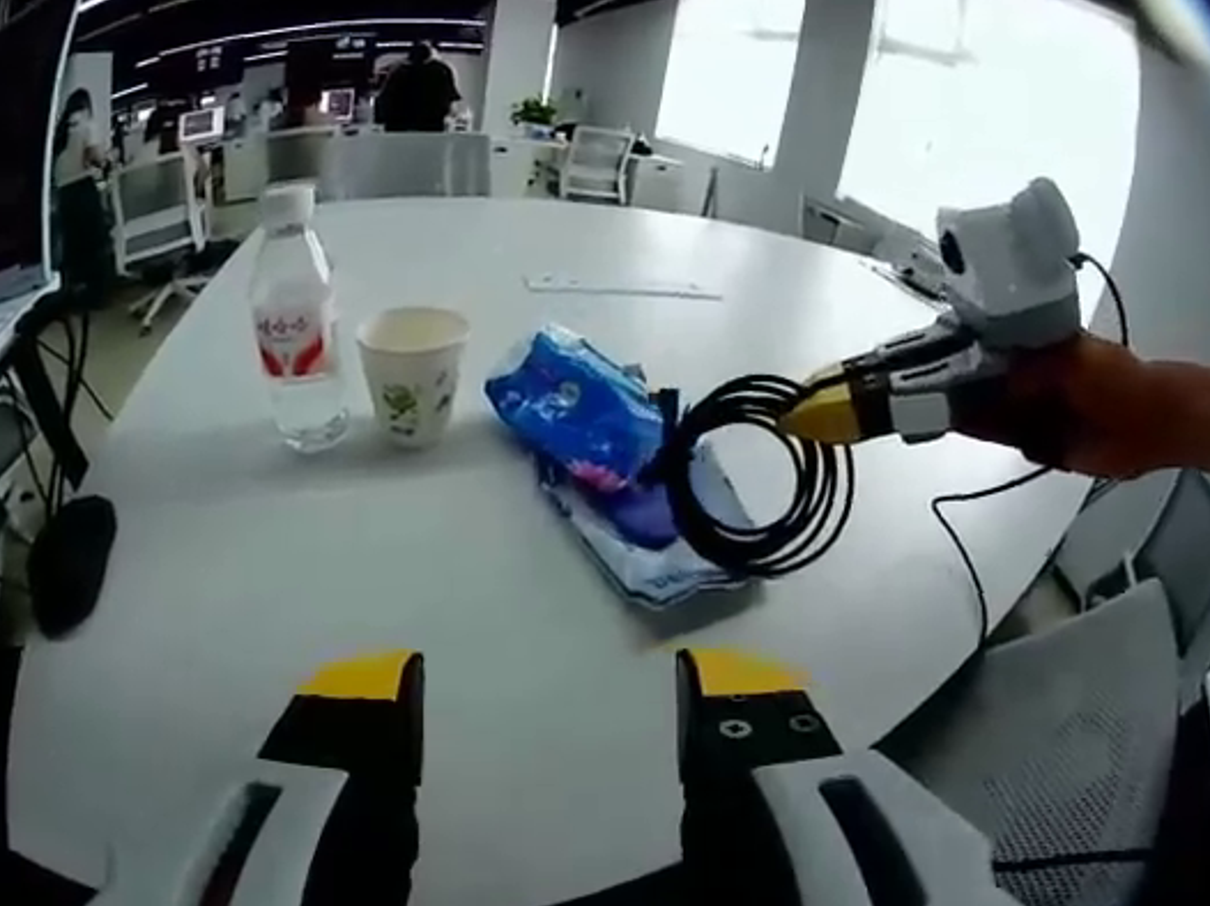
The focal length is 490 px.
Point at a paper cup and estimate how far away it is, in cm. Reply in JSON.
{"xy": [394, 352], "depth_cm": 27.4}
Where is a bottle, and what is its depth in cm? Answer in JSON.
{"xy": [293, 309], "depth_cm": 24.4}
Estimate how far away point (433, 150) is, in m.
1.001
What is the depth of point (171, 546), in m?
0.226
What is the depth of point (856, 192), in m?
2.238
